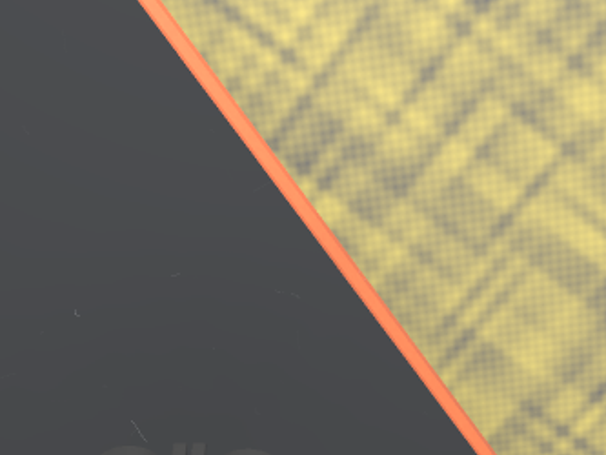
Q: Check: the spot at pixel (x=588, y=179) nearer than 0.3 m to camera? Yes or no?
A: Yes
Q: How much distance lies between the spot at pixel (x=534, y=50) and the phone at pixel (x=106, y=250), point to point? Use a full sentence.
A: distance from the spot at pixel (x=534, y=50) to the phone at pixel (x=106, y=250) is roughly 0.078 m
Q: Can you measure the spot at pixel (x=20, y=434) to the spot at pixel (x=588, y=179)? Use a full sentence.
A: Going straight from the spot at pixel (x=20, y=434) to the spot at pixel (x=588, y=179) covers 0.111 m.
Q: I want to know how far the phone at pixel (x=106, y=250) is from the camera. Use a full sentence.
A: From where the picture was taken, the phone at pixel (x=106, y=250) is about 0.147 m away.
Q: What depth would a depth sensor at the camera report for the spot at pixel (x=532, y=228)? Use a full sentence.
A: The spot at pixel (x=532, y=228) is at a depth of 0.157 m.
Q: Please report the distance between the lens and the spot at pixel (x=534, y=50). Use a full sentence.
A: The depth of the spot at pixel (x=534, y=50) is 0.147 m.
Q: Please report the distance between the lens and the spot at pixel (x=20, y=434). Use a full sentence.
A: Measured from the camera, the spot at pixel (x=20, y=434) is 0.156 m away.
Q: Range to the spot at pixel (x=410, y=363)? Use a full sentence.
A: The camera is separated from the spot at pixel (x=410, y=363) by 0.155 m.
